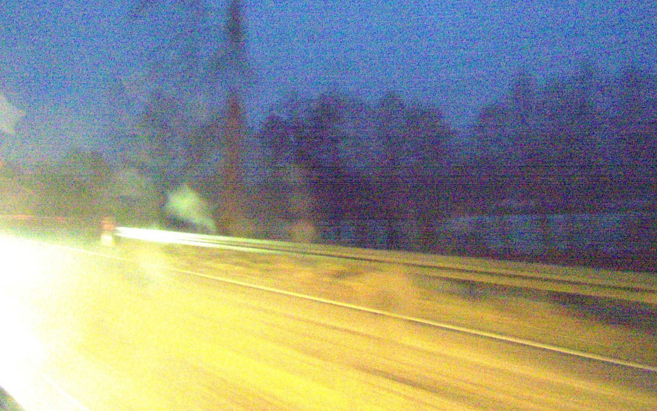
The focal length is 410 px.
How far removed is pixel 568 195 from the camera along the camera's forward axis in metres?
40.4

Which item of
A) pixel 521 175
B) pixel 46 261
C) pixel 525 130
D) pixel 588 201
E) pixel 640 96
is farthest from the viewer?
pixel 521 175

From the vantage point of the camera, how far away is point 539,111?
3901cm

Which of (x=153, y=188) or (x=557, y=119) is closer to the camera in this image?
(x=557, y=119)

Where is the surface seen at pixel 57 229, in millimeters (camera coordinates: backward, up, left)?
(-25860, -1461, 17440)

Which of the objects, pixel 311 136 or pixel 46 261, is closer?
pixel 46 261

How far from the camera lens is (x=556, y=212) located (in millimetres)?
43300

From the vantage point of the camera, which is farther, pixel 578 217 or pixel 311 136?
pixel 311 136

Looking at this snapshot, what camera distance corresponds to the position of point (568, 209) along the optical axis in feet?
132

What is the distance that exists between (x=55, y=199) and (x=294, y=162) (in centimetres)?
4775

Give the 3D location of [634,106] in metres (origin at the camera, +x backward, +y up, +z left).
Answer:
(-37.64, 8.90, -28.18)

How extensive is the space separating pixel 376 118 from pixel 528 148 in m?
17.0

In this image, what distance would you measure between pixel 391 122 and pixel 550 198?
1944 cm

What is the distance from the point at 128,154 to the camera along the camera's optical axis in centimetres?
5557

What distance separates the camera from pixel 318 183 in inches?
2100

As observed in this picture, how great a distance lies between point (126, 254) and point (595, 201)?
41217 mm

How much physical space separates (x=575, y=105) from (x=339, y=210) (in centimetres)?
2632

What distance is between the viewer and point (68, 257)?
472 inches

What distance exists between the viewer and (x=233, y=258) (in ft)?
36.0

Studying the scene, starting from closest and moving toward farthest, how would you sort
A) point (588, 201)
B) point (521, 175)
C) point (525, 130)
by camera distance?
point (588, 201) < point (525, 130) < point (521, 175)

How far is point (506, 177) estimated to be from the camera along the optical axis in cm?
4004

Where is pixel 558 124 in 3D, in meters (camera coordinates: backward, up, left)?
(-37.77, 7.29, -21.34)

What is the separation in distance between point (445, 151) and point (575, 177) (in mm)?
16933
